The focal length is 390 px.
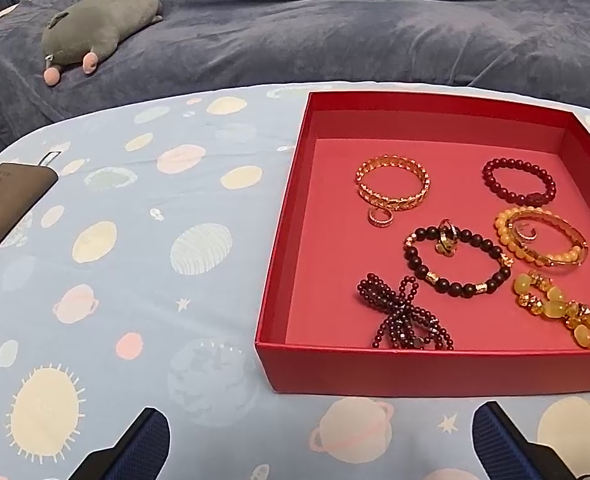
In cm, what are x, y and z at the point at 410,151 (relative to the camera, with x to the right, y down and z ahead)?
(9.8, -7.9, 32.3)

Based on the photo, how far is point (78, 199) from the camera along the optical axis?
0.348 metres

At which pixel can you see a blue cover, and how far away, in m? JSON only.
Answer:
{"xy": [349, 10], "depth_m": 0.848}

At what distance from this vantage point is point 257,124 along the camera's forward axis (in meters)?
0.390

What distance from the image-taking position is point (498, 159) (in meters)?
0.298

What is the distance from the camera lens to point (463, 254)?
239mm

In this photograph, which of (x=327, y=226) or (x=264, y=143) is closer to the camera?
(x=327, y=226)

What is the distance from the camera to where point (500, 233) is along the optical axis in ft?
0.798

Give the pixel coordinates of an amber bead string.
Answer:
[568,310]

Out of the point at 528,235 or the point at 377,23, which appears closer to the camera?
the point at 528,235

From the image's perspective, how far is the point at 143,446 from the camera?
0.084m

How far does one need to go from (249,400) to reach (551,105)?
1.550 feet

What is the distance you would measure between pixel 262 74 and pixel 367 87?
0.464 metres

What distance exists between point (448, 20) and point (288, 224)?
0.849 metres

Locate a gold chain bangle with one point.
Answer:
(393,182)

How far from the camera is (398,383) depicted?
166mm

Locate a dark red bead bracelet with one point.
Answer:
(519, 179)

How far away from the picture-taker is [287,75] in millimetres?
816

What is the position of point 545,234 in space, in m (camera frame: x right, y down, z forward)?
(0.181, -0.010, 0.244)

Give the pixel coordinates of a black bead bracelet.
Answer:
(456,258)

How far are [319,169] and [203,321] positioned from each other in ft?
0.512

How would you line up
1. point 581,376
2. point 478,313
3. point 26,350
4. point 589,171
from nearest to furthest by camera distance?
point 581,376
point 478,313
point 26,350
point 589,171

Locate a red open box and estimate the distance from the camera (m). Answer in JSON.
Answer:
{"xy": [476, 369], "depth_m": 0.149}
